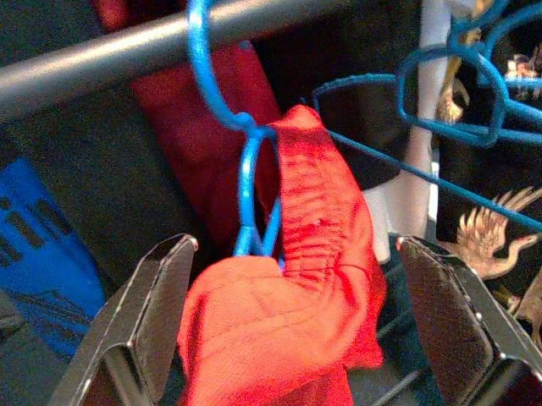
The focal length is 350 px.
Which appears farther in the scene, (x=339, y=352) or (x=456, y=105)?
(x=456, y=105)

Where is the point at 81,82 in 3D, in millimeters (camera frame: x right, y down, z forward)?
(-75, -47, 135)

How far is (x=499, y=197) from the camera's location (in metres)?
0.411

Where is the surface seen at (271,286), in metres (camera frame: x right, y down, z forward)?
(0.000, 0.035, 0.144)

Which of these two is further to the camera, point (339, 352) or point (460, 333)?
point (339, 352)

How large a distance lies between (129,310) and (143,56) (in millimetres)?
107

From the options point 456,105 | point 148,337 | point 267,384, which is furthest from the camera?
point 456,105

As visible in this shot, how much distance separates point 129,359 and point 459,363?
6.9 cm

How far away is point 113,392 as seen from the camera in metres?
0.068

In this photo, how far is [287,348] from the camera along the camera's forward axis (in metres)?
0.121

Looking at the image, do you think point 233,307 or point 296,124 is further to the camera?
point 296,124

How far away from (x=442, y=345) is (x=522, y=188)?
1.285 feet

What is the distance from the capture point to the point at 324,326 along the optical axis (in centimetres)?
14.3

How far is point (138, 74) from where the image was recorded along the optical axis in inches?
5.61

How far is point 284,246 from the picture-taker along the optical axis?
7.44 inches

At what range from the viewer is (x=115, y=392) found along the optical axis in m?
0.068

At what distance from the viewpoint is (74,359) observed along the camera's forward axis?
0.213 ft

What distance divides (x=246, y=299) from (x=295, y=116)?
141 millimetres

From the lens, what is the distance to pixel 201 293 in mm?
135

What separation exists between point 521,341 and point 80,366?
0.083 metres

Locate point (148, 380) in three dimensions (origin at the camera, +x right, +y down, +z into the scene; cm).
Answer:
(-2.6, 3.8, 7.3)

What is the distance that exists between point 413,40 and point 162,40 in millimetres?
282

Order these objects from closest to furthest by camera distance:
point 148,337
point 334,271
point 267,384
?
point 148,337 < point 267,384 < point 334,271
